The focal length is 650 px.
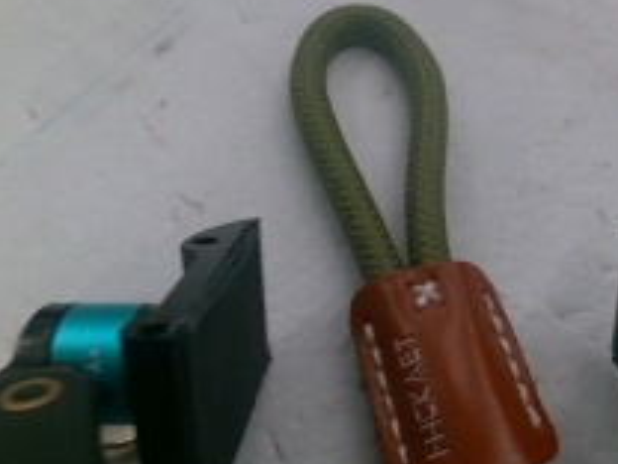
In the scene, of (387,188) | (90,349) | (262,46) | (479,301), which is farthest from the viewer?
(262,46)

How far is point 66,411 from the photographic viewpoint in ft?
0.209

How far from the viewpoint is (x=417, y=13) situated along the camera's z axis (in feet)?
0.482

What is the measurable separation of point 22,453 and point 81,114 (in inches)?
3.56

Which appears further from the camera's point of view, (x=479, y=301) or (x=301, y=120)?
(x=301, y=120)

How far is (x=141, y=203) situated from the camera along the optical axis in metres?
0.124

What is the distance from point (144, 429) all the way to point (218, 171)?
6.6cm

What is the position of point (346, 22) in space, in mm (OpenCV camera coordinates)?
(8, -44, 137)

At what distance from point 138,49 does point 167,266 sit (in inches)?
2.11

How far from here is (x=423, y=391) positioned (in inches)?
3.57

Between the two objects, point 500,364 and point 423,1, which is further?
point 423,1

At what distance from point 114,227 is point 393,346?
5.7cm

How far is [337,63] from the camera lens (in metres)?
0.140

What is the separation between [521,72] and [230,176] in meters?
0.066

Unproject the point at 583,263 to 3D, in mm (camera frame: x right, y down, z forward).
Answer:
(50, 6, 113)

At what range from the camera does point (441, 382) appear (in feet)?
0.296

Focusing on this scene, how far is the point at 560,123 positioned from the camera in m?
0.129

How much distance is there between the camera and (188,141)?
0.430ft

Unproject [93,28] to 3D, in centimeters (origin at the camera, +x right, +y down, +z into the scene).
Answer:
(-4.6, -4.4, 14.8)

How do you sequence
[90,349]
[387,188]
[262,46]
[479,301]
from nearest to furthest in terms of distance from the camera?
[90,349] → [479,301] → [387,188] → [262,46]

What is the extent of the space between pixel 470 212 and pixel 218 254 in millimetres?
54

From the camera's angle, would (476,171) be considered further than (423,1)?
No

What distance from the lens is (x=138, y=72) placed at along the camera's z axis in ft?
0.462
